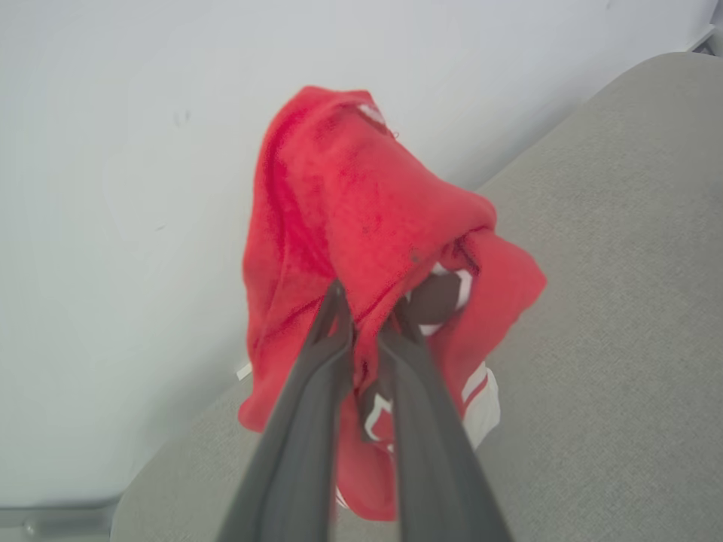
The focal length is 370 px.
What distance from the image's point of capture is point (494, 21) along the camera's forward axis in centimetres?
51.4

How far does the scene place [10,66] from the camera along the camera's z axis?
293mm

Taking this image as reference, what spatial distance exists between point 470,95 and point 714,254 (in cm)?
40.4

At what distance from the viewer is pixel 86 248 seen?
1.387ft

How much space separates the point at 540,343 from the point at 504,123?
47.1cm

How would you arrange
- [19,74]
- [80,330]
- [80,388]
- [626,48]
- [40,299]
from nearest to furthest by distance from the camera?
[19,74] < [40,299] < [80,330] < [80,388] < [626,48]

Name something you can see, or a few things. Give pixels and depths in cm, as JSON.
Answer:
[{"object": "bare white wall", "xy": [52, 226], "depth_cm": 38.9}, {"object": "grey strip", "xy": [0, 518], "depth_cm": 60.4}]

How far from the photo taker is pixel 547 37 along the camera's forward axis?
591 mm

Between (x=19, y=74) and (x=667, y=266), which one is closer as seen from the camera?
(x=19, y=74)

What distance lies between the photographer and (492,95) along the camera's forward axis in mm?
610

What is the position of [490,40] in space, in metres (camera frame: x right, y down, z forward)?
(0.196, -0.352, 0.533)

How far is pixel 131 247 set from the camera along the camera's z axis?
0.450m

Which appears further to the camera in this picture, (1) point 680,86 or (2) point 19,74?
(1) point 680,86

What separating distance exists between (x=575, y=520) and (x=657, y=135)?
0.504 m

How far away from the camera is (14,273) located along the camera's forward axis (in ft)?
1.303

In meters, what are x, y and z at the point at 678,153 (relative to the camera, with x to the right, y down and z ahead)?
(0.427, -0.159, 0.456)

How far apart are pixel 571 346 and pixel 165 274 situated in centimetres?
49.8

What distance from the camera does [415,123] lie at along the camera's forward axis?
0.559 m
